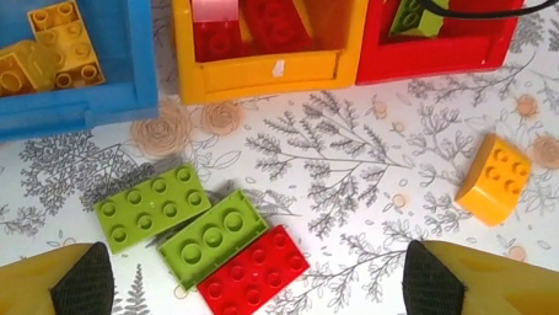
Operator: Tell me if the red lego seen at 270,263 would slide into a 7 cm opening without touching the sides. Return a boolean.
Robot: true
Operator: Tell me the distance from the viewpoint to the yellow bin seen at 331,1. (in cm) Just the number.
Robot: 33
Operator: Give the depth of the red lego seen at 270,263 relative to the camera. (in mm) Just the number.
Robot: 287
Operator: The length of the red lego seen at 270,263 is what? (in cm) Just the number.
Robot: 6
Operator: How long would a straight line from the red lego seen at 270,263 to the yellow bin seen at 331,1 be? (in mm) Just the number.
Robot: 175
